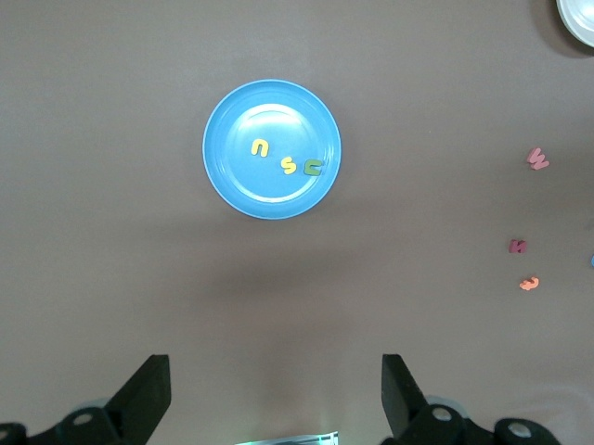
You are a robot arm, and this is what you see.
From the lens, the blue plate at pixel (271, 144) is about 20.9 in away.
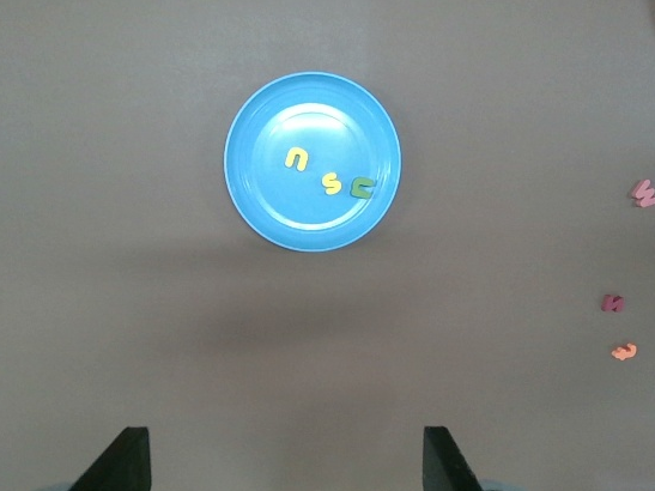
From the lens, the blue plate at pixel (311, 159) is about 21.1 in away.
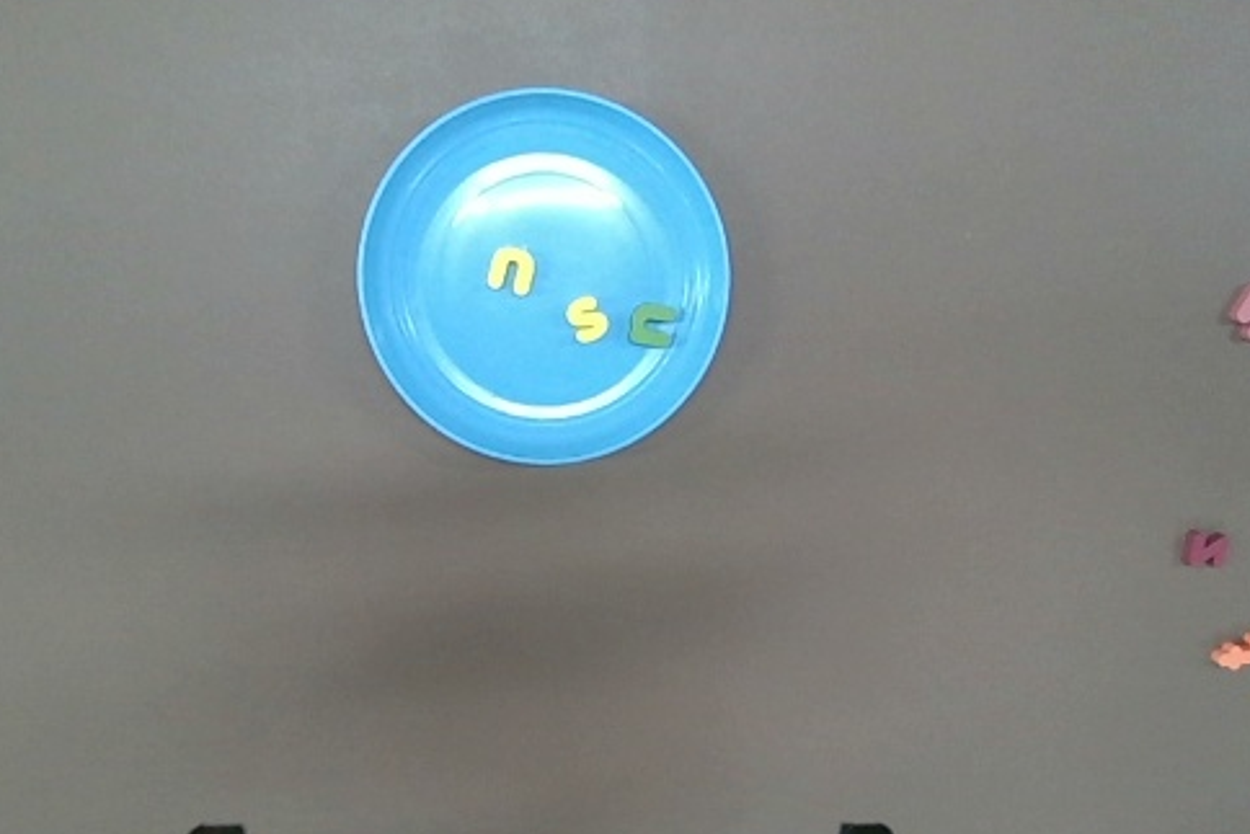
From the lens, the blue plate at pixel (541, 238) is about 21.6 in away.
